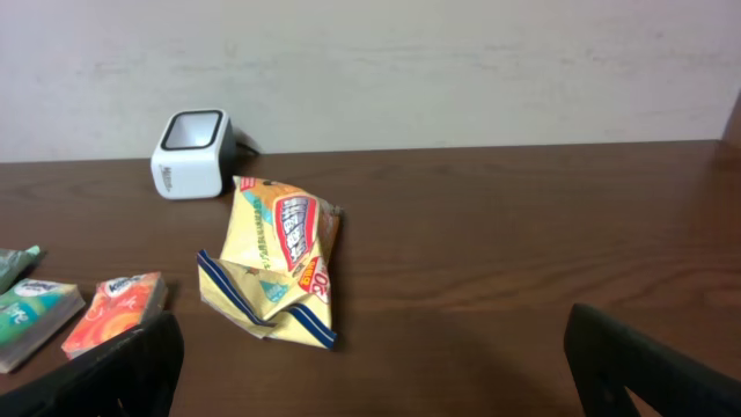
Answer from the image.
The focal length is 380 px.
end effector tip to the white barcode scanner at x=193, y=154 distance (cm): 44.8
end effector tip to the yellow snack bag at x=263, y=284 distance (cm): 20.7
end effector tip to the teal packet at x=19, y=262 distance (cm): 44.7
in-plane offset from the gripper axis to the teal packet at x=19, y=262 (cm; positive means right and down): [-35.1, 13.4]
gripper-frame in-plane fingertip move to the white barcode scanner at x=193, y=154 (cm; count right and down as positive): [-22.2, 6.5]
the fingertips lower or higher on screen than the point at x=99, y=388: higher
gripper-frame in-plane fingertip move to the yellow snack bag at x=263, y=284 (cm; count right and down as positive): [-8.0, 10.0]
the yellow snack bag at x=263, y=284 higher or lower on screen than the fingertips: higher
